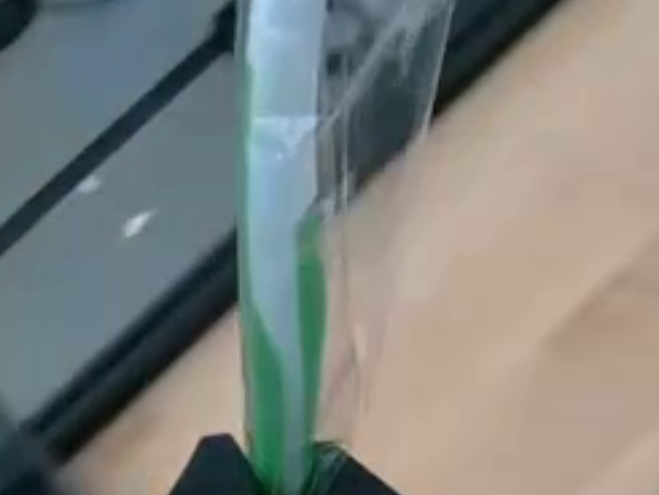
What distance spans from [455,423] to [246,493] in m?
0.26

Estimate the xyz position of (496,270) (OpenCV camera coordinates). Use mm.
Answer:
(66, 10, 368)

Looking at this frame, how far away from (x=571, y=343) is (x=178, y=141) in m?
1.45

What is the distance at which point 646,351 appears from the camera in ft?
1.09

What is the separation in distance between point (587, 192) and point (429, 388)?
0.347 feet

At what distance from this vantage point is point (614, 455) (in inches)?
12.34

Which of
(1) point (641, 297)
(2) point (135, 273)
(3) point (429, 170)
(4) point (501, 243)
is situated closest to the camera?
(1) point (641, 297)

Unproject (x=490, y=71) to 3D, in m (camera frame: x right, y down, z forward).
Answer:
(0.073, -0.081, 0.429)

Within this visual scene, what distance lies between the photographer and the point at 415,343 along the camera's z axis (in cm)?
35.8

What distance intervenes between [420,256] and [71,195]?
4.808ft

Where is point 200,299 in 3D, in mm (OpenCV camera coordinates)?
(-57, 23, 379)

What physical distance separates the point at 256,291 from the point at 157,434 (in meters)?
0.29

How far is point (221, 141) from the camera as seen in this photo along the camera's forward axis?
1.68 metres

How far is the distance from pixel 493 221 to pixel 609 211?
44 mm

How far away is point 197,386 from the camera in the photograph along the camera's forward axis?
37.5cm

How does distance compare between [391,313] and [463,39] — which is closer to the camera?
[391,313]

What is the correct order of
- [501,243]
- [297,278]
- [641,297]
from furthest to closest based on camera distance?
[501,243]
[641,297]
[297,278]

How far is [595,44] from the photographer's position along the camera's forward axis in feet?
1.38

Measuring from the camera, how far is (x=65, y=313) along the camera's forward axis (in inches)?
61.69

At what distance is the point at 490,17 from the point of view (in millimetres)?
423

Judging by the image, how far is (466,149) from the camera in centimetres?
40.6

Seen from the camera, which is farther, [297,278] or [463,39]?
[463,39]

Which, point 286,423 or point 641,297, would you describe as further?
point 641,297
